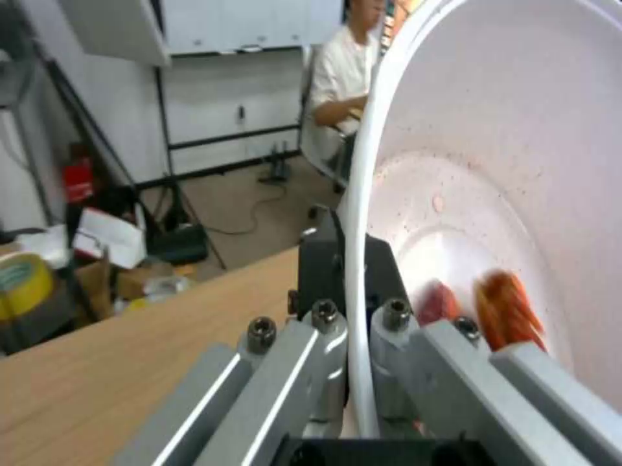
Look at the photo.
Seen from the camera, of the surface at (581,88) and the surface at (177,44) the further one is the surface at (177,44).
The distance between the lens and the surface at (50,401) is 420 millimetres.
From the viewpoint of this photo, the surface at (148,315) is 545 millimetres away.
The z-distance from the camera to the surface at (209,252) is 2038 millimetres.
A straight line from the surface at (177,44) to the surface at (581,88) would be 2479 millimetres long.
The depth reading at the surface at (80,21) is 1297 millimetres.
